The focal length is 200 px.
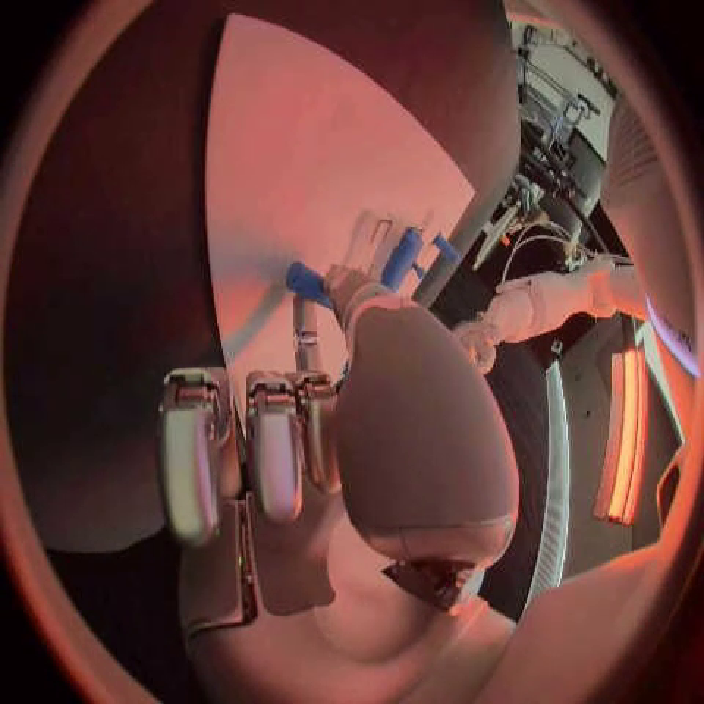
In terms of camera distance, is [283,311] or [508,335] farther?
[508,335]

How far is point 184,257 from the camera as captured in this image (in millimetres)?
72

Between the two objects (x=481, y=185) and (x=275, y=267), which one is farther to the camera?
(x=481, y=185)

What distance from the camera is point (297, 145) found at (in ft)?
0.24

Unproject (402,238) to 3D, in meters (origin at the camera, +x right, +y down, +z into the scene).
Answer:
(0.051, -0.082, 0.164)

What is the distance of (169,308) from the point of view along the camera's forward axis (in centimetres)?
8.0

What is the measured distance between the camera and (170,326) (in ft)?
0.28

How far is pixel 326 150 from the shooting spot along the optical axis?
0.08 m

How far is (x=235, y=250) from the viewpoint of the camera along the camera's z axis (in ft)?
0.29

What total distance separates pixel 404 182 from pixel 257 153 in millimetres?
125

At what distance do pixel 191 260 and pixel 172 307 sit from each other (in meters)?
0.03

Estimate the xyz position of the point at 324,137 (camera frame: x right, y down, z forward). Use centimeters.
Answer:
(-1.1, -8.7, 7.8)

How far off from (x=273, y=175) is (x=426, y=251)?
257mm

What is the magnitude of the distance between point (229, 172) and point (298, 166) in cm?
3.5

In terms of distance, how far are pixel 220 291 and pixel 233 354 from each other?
0.05 m

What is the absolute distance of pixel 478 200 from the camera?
314 millimetres

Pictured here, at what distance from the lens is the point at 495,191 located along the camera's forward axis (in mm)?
357

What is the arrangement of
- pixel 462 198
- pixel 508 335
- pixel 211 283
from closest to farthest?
pixel 211 283, pixel 462 198, pixel 508 335

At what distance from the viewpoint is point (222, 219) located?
73mm

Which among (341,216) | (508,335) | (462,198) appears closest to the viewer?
(341,216)

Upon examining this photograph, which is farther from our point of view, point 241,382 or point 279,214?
point 241,382

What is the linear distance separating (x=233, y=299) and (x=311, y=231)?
2.35 inches

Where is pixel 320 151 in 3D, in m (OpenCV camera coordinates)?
(-0.014, -0.083, 0.083)
